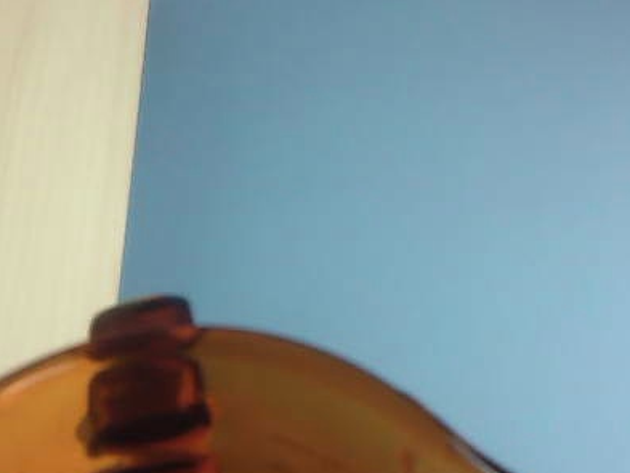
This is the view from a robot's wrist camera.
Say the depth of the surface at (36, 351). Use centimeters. 50.6 cm.
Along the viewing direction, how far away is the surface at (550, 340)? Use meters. 1.620 m.
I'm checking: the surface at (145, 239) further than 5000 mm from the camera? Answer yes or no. No.
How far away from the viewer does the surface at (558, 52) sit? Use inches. 76.8 in.
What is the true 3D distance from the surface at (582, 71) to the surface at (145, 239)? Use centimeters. 123.8 cm.
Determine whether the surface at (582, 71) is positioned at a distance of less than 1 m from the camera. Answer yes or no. No.
